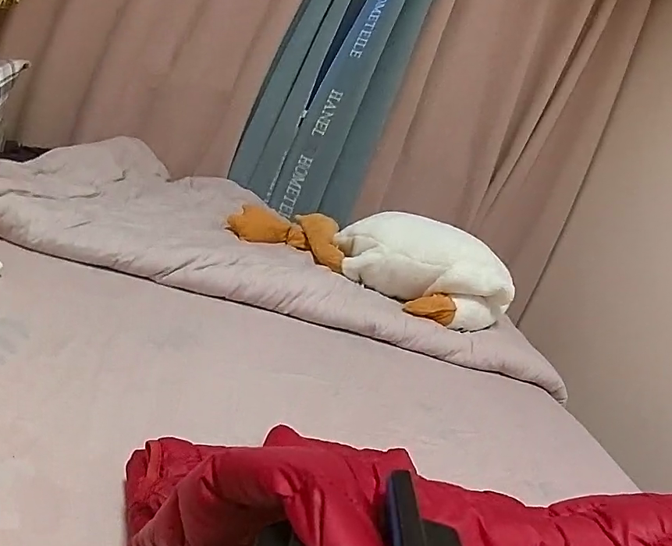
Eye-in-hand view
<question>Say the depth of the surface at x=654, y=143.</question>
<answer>1.5 metres.</answer>
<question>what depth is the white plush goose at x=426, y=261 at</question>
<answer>1.1 metres.</answer>
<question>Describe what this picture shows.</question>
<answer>A white plush goose with orange feet and beak lies on a pale duvet on a bed, with pink and blue-grey curtains behind it and a red puffy garment in the foreground.</answer>
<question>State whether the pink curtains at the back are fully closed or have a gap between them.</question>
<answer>a gap between them</answer>
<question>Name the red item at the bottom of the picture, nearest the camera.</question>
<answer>a puffy quilted jacket</answer>
